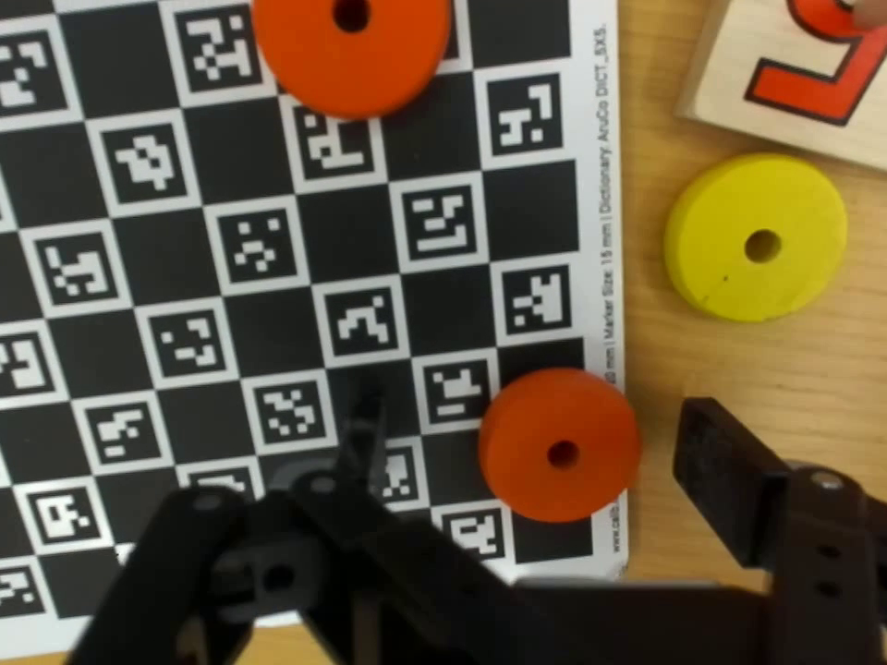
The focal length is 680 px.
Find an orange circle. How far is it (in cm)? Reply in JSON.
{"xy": [355, 72], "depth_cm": 12.8}
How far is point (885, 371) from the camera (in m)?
0.16
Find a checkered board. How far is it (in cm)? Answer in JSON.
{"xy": [141, 259], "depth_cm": 14.8}
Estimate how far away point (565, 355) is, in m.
0.16
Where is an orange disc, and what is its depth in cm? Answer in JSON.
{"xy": [560, 441], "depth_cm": 16.0}
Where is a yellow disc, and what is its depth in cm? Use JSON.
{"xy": [758, 218], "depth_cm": 14.3}
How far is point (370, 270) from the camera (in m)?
0.15
